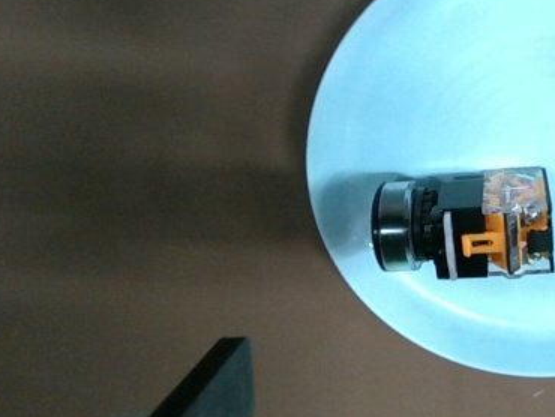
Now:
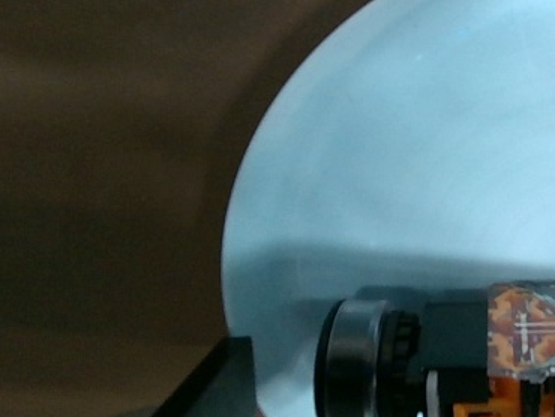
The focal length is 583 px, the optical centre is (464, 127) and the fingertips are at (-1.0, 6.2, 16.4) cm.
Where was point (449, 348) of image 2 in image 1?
[457, 199]
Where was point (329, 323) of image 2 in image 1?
[378, 194]
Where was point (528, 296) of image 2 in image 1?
[512, 175]
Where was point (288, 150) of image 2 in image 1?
[343, 93]
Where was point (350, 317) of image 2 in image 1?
[391, 191]
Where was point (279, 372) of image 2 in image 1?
[348, 238]
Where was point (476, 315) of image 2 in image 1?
[475, 183]
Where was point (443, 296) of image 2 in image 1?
[452, 177]
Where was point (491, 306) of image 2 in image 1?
[486, 181]
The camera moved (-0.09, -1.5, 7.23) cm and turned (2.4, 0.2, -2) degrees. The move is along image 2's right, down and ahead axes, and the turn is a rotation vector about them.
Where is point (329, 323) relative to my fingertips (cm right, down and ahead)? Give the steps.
Same point in image 1: (378, 194)
Lens distortion: small
Corrected for the turn = (378, 194) rotated by (-2.4, -0.2, 2) degrees = (373, 216)
Parallax in y = 216 - 323 = -107 px
Pixels from centre = 216 - 127 = 89 px
Depth = (focal length · move down - pixels from centre · move ahead) / parallax = (583 · (-1.5) - 89 · 7.23) / (-107) = (-874.5 - 643.47) / (-107) = -1517.97 / (-107) = 14.2 cm
Right of the camera = (x - centre x) · depth / focal length = (329 - 464) · 14.2 / 583 = -3.3 cm
Down from the camera = (y - centre y) · depth / focal length = (323 - 127) · 14.2 / 583 = 4.8 cm
From the fingertips = (right, down, depth) - fingertips = (-3.3, 4.8, 14.2) - (-1.0, 6.2, 16.4) = (-2.3, -1.4, -2.2) cm
Is that point where the fingertips would close? maybe
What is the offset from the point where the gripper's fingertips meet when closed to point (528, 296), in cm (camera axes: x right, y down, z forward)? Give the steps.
Same point in image 1: (512, 175)
Lens distortion: small
Corrected for the turn = (512, 175) rotated by (-2.4, -0.2, 2) degrees = (508, 201)
Parallax in y = 201 - 296 = -95 px
Pixels from centre = 201 - 127 = 74 px
Depth = (focal length · move down - pixels from centre · move ahead) / parallax = (583 · (-1.5) - 74 · 7.23) / (-95) = (-874.5 - 535.02) / (-95) = -1409.52 / (-95) = 14.8 cm
Right of the camera = (x - centre x) · depth / focal length = (528 - 464) · 14.8 / 583 = 1.6 cm
Down from the camera = (y - centre y) · depth / focal length = (296 - 127) · 14.8 / 583 = 4.3 cm
From the fingertips = (right, down, depth) - fingertips = (1.6, 4.3, 14.8) - (-1.0, 6.2, 16.4) = (2.6, -1.9, -1.6) cm
Is that point where the fingertips would close? no
